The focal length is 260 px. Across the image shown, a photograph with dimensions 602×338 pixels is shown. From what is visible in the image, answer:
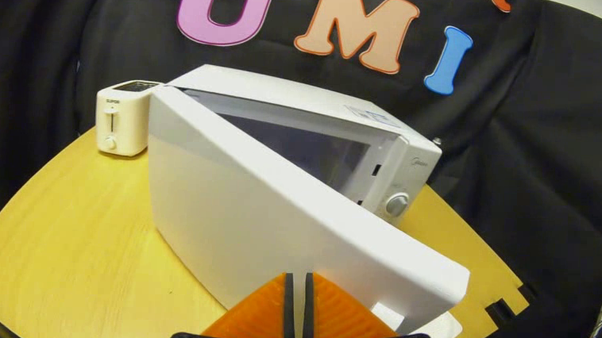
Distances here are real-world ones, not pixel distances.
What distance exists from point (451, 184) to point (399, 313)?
1124 mm

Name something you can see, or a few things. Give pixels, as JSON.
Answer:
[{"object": "white box-shaped microwave oven", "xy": [301, 138]}]

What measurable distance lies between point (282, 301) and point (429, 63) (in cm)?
87.0

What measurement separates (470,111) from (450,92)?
6.67 inches

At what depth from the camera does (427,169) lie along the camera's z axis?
0.362 metres

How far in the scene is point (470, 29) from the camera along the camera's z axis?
25.11 inches

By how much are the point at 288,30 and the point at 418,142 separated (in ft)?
1.656

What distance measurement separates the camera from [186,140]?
7.94 inches

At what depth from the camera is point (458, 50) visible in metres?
0.676

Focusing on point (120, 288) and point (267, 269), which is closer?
point (267, 269)

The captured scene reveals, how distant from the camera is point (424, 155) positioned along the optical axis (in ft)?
1.138

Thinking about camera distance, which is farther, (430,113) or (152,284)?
(430,113)

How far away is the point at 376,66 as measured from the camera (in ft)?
2.241

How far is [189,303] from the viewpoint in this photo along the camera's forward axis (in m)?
0.255

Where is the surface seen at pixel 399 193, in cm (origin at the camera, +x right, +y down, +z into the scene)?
(15.5, 4.5, 37.8)

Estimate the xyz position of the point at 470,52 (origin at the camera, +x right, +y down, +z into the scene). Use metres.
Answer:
(0.626, -0.484, 0.689)

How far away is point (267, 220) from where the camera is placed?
15.7cm

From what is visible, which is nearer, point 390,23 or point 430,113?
point 390,23
